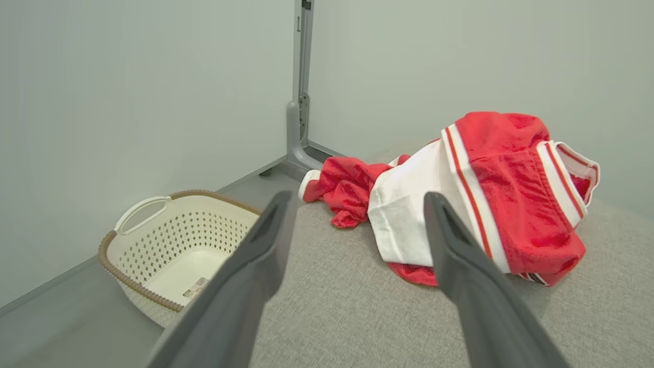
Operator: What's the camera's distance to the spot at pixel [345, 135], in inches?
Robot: I'd estimate 39.1 inches.
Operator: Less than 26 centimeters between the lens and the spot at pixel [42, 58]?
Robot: No
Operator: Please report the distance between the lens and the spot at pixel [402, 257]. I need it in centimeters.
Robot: The camera is 27.5 centimeters from the spot at pixel [402, 257].
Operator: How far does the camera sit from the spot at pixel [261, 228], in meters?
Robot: Around 0.090 meters.
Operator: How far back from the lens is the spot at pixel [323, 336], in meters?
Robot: About 0.239 meters.
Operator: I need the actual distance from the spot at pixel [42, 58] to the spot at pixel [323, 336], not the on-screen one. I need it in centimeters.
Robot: About 50.8 centimeters, straight-line.
